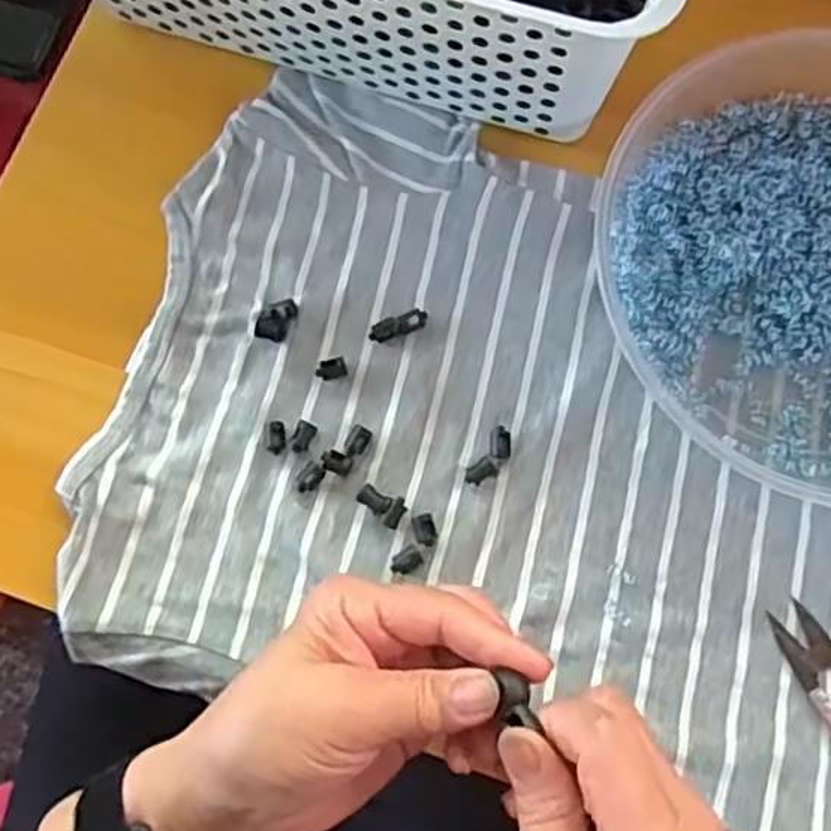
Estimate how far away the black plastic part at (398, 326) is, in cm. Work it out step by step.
Edge pixels: (368, 337), (428, 316)
Actual size ≈ 3.1 cm
Size in the image = √((428 − 368)² + (337 − 316)²) = 64 px
Focal length ≈ 850 px
Distance from the camera = focal length × actual size / size in the image = 850 × 3.1 / 64 = 41.2 cm
